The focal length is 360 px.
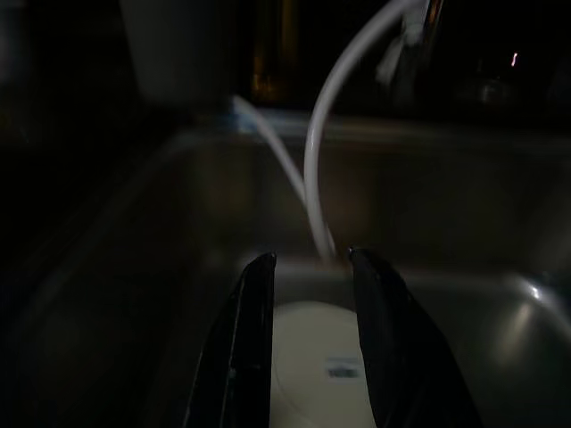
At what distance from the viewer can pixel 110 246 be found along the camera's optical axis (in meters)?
0.248

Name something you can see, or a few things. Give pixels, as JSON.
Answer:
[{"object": "white dish", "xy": [321, 366]}]

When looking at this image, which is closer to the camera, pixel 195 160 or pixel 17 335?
pixel 17 335

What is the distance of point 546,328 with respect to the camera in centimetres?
38.1

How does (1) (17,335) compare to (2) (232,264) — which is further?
(2) (232,264)

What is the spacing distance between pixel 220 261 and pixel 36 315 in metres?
0.249

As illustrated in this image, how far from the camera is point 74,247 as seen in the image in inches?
8.49

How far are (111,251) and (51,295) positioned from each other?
0.058 metres

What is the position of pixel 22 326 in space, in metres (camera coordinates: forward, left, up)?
(0.173, 0.129, -0.060)

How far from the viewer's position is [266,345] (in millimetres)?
70

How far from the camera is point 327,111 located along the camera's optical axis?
267mm

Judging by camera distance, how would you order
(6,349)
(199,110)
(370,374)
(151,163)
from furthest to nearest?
(199,110) > (151,163) > (6,349) > (370,374)

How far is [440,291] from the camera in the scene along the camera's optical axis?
16.49 inches

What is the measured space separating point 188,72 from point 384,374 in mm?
341

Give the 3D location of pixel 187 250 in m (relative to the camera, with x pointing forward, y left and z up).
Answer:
(0.379, 0.104, -0.048)

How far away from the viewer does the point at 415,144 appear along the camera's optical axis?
35.5 centimetres

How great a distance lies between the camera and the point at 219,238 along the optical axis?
1.380ft

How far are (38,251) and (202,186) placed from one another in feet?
0.647
